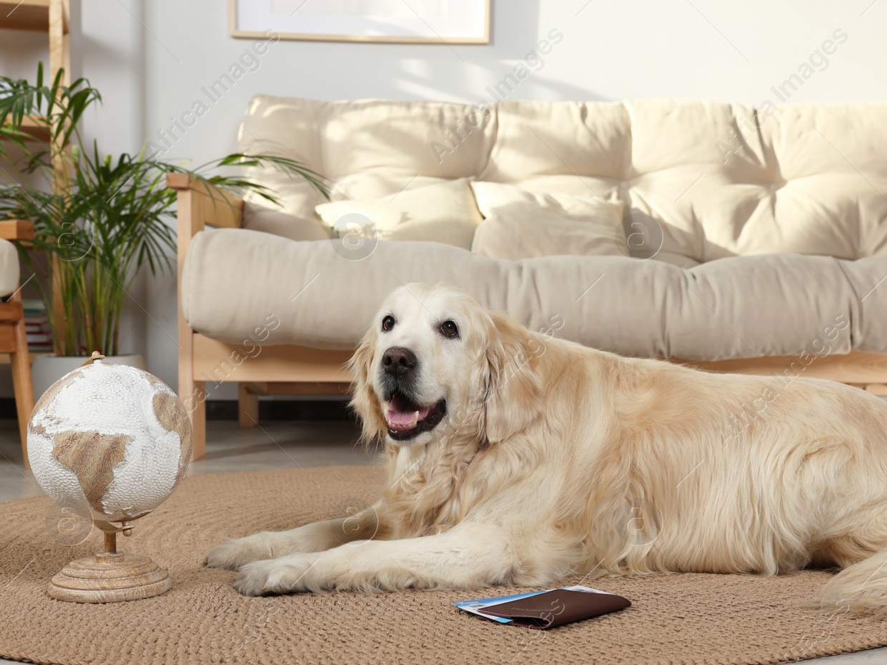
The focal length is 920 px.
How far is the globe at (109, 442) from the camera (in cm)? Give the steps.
Edge pixels: (27, 442), (192, 442)
Actual size ≈ 26.5 cm
Size in pixels = 192 - 27 = 165 px
Depth = focal length * actual size / size in pixels = 920 * 26.5 / 165 = 147.8 cm
